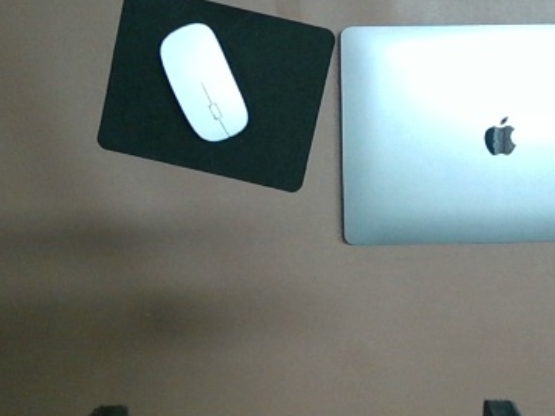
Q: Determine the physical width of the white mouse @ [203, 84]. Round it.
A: 0.06m
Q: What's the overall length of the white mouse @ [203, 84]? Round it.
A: 0.11m
